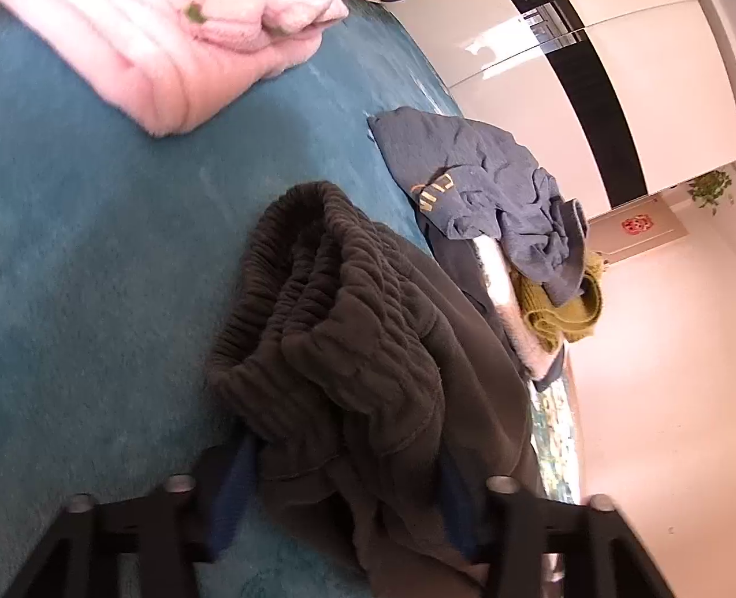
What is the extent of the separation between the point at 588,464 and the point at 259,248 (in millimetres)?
2472

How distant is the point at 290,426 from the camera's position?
10.1 cm

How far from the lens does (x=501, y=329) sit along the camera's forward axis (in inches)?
15.42

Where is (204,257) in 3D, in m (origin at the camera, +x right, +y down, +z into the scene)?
(-0.068, -0.018, 0.137)

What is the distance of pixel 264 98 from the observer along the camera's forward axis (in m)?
0.22

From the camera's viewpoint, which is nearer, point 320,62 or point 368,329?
point 368,329

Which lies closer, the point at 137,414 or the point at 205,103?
the point at 137,414

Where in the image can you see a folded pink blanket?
(146,18)

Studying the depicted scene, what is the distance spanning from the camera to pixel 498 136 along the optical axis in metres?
0.43

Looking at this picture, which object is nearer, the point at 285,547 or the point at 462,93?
the point at 285,547

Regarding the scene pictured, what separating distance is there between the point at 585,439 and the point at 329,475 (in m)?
2.50

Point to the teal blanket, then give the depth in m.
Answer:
(41, 290), 0.076 m

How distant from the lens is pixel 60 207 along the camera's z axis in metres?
0.09

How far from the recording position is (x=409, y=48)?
99.2 centimetres

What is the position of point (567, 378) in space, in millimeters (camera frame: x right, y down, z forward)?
(736, 278, 1137)

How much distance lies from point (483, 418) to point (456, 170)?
11.78 inches

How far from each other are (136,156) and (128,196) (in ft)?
0.08

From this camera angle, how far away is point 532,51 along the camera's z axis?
4.204ft

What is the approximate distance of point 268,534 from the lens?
113 millimetres
